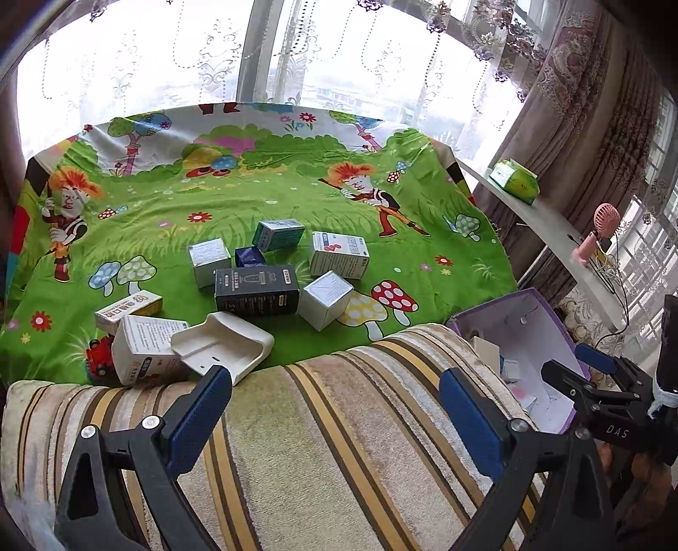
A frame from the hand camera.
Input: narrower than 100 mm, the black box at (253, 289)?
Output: yes
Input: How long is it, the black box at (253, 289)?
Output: around 82 mm
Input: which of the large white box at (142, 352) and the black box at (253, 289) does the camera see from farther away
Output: The black box is deeper.
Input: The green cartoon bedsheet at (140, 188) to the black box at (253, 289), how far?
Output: Around 391 mm, point to point.
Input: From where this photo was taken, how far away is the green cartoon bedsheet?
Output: The green cartoon bedsheet sits about 378 mm away.
